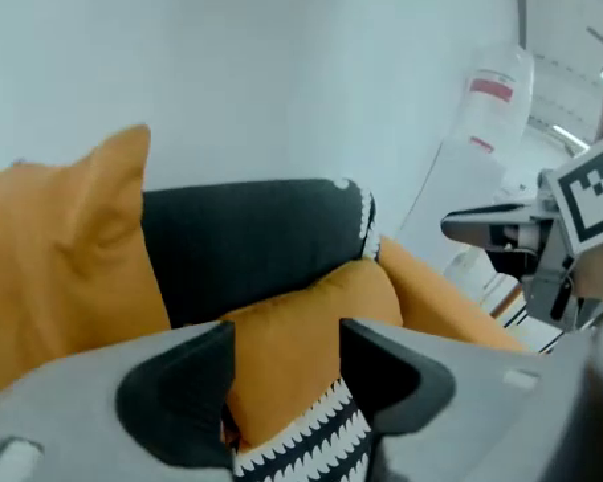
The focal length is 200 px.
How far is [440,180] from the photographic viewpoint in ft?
2.398

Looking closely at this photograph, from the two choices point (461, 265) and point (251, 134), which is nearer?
point (251, 134)

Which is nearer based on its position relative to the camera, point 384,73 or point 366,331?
point 366,331

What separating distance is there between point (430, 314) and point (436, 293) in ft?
0.150

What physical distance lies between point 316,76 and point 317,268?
0.305 meters

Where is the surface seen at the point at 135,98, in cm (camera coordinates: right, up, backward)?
(-15.4, 13.2, -12.4)

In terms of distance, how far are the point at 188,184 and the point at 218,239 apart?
7.6 cm

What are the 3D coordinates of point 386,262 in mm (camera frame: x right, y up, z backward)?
(191, -51, -436)

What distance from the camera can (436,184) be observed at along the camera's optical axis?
0.748 m

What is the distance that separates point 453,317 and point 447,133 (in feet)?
2.404

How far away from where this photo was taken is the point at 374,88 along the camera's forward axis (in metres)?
0.300

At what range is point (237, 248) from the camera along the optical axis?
0.802ft

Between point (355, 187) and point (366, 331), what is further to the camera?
point (355, 187)

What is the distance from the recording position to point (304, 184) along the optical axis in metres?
0.316

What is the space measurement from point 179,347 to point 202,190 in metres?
0.195

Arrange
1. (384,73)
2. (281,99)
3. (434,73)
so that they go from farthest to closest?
(434,73) → (384,73) → (281,99)

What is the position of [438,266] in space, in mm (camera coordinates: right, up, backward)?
(617, -124, -819)

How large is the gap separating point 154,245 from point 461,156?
97.3cm

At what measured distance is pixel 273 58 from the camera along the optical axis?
7.04 inches

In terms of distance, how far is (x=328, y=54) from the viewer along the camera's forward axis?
21.2 cm

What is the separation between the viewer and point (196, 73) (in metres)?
0.145

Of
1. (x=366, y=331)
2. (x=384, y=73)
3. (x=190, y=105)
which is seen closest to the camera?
(x=366, y=331)

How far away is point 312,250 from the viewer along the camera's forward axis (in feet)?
1.096
